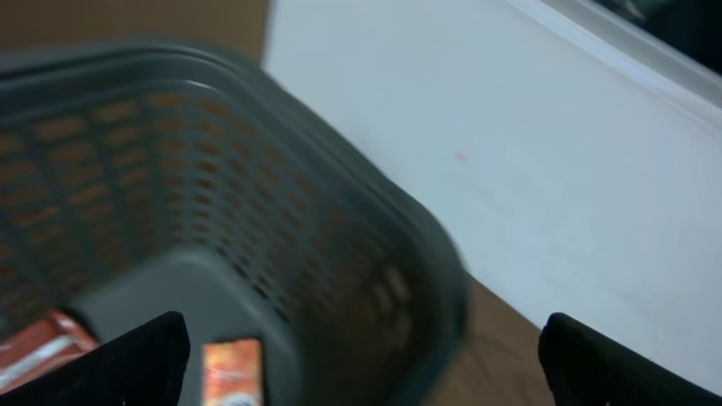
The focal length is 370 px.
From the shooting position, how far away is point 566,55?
374 mm

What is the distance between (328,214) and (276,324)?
19.5cm

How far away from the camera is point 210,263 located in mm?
431

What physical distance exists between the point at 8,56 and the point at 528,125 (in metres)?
0.456

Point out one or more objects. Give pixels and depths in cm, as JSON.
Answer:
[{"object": "basket", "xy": [226, 193], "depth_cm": 36.0}]

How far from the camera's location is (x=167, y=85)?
0.283 m

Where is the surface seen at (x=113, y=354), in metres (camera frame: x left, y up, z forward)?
(0.048, -0.029, 0.069)

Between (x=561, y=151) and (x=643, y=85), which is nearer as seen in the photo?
(x=643, y=85)

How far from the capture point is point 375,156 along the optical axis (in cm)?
58.4

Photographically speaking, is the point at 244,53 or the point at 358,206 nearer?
the point at 358,206

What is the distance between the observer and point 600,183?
41.6cm

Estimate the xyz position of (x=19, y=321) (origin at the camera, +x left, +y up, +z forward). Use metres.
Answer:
(0.302, -0.104, 0.318)

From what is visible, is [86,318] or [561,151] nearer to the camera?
[86,318]

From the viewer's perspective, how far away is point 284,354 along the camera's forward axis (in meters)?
0.403

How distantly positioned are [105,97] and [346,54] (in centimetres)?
33.3

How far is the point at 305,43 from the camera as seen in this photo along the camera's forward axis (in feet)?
1.797

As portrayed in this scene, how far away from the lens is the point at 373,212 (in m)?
0.253

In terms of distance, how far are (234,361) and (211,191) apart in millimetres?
168
